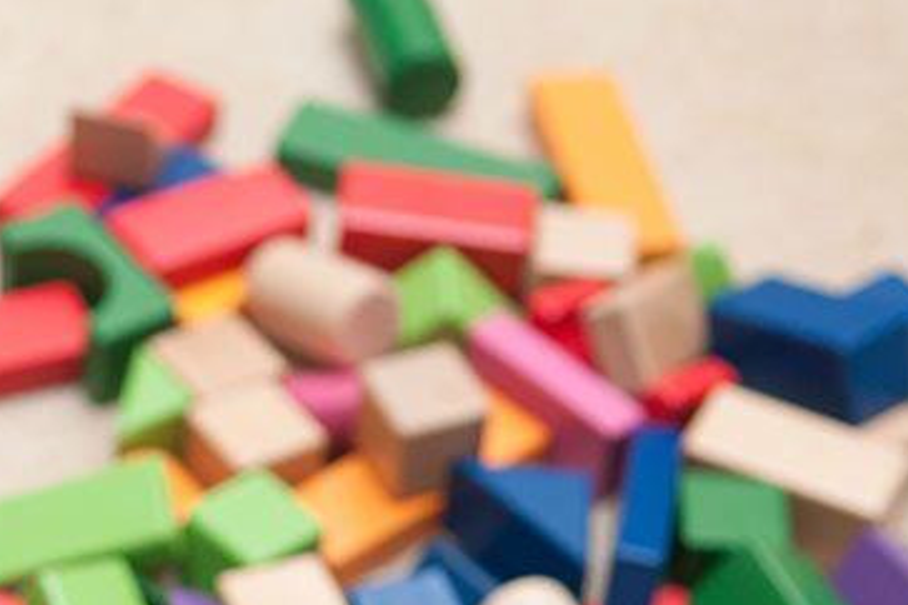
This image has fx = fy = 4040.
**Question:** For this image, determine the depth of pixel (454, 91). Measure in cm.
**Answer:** 108.0 cm.

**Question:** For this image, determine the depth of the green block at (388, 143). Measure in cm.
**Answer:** 105.5 cm.

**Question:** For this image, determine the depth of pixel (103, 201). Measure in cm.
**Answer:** 104.4 cm.

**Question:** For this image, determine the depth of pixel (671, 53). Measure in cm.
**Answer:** 110.6 cm.

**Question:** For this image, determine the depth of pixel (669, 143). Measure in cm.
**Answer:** 107.6 cm.

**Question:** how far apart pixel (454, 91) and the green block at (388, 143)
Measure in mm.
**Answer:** 36 mm.

